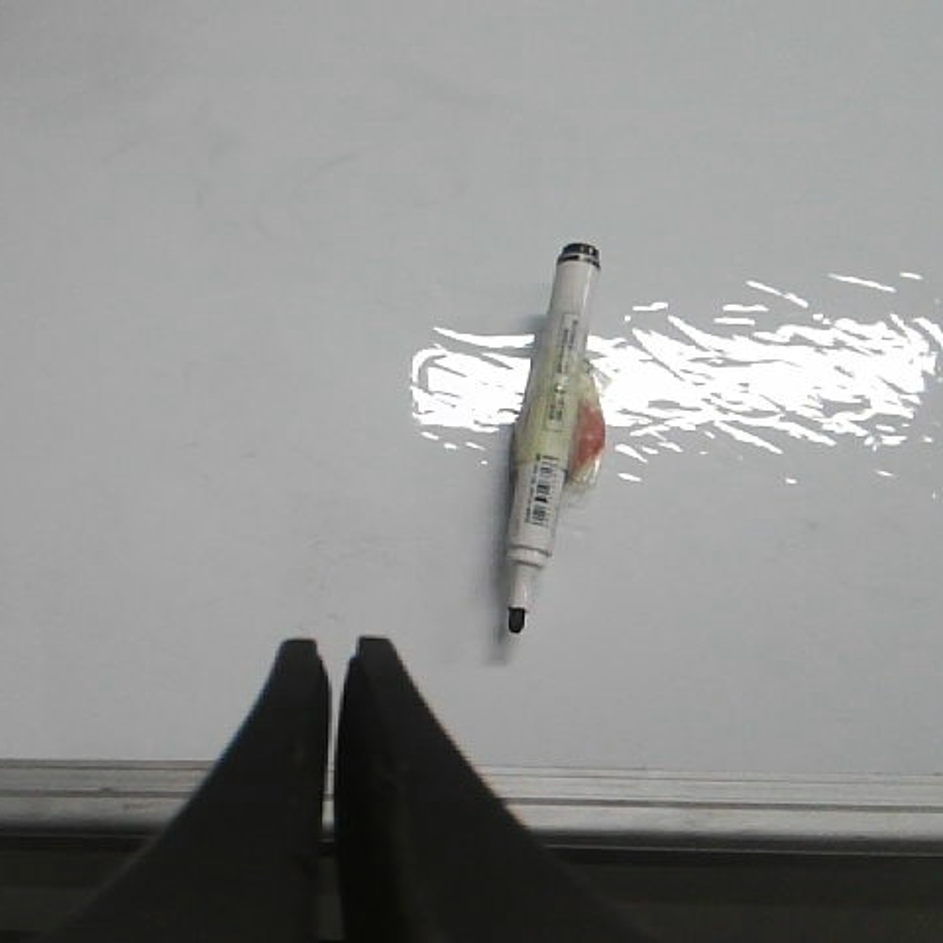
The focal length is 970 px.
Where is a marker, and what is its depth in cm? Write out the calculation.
Pixel: (551, 403)
Edge pixels: (510, 629), (577, 244)
Apparent size = sqrt((577 - 510)**2 + (629 - 244)**2) = 391 px
Real size ~ 13.9 cm
Distance = focal length * real size / apparent size = 970 * 13.9 / 391 = 34.5 cm
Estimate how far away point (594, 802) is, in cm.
29.5
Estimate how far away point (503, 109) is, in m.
0.411
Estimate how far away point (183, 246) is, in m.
0.385
